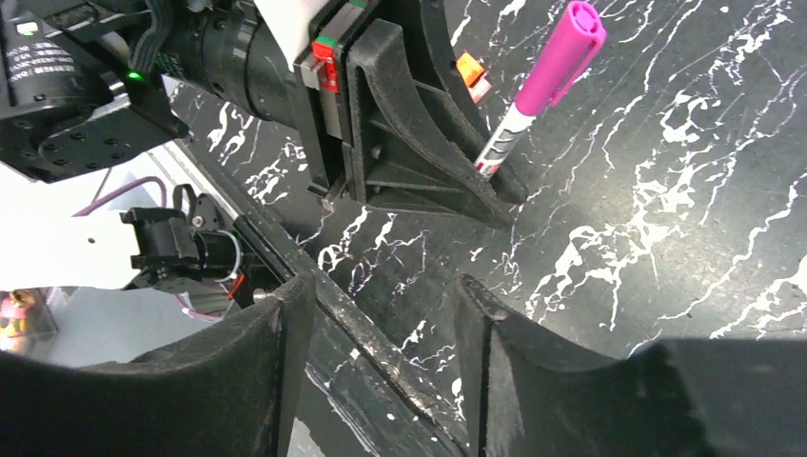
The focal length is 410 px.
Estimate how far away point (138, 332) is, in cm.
61.9
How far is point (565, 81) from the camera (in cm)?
13.6
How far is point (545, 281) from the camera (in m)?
0.37
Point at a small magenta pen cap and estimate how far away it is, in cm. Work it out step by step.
Location: (576, 42)
Endpoints: (542, 51), (580, 73)
Span in the image = sqrt((580 - 542)^2 + (73 - 51)^2) = 44 px
Physical span ≈ 1.4 cm
Distance = focal length * physical span / span in the image = 410 * 1.4 / 44 = 13.0 cm
